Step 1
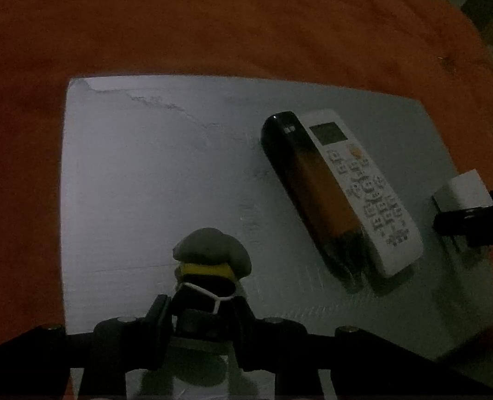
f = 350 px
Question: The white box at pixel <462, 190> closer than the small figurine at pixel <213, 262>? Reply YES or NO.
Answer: NO

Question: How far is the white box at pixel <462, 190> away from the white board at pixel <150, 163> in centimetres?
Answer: 24.6 centimetres

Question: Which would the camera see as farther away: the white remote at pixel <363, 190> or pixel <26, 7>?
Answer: pixel <26, 7>

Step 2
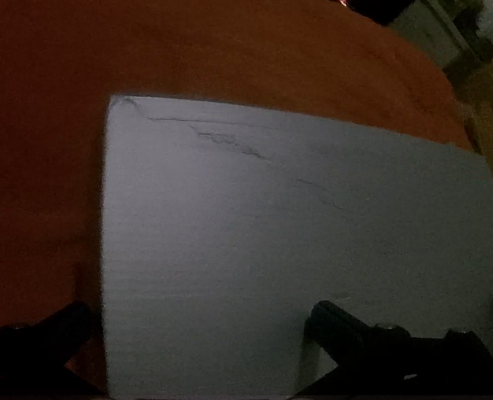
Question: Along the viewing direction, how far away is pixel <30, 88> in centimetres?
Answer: 28.0 centimetres

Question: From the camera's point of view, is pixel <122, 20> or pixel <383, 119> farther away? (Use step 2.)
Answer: pixel <383, 119>

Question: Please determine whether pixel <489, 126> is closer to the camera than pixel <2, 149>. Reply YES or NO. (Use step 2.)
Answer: NO

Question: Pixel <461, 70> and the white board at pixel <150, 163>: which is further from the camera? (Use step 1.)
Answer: pixel <461, 70>

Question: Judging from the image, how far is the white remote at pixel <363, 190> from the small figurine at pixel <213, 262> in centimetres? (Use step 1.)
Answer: 12.6 centimetres

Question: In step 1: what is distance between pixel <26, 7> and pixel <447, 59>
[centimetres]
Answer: 64.6 centimetres

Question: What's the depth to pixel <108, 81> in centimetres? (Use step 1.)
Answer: 23.1 centimetres

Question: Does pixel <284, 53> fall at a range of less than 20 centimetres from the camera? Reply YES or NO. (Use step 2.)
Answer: NO

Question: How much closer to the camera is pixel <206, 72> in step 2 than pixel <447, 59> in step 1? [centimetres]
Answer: 10.7 centimetres

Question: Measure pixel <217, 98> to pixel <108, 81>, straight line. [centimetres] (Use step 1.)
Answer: 8.3 centimetres

